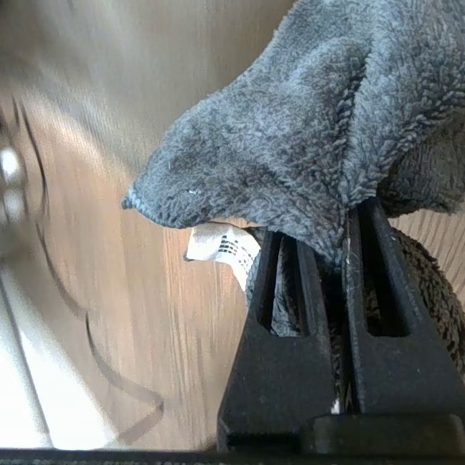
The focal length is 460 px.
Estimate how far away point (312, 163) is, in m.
0.11
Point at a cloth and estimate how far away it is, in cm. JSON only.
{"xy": [355, 107], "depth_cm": 11.4}
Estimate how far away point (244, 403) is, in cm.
7.3
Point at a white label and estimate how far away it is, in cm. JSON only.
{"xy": [216, 250], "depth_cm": 13.2}
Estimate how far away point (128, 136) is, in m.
0.29
